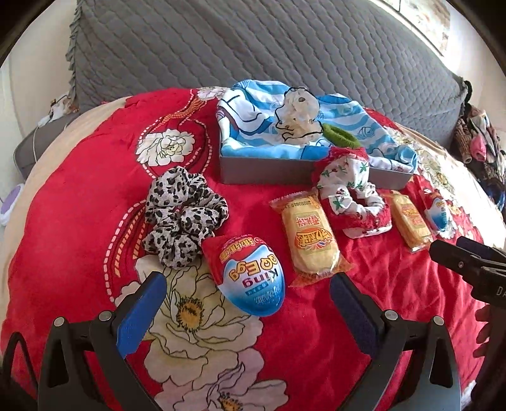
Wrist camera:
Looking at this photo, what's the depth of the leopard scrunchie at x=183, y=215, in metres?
The leopard scrunchie at x=183, y=215 lies at roughly 0.162 m from the camera.
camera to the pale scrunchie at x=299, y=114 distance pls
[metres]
From the viewpoint of this photo, the pale scrunchie at x=299, y=114 is 0.226 m away.
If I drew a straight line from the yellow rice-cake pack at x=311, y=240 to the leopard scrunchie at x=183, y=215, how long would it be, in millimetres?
Straight-line distance, the yellow rice-cake pack at x=311, y=240 to the leopard scrunchie at x=183, y=215: 112 mm.
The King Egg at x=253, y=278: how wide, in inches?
The King Egg at x=253, y=278 is approximately 1.9 in in width.
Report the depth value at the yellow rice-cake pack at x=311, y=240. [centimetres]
From where the picture was taken, the yellow rice-cake pack at x=311, y=240 is about 16.0 cm away.
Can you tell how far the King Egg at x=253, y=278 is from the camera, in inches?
Measured from the camera, the King Egg at x=253, y=278 is 4.9 in away.
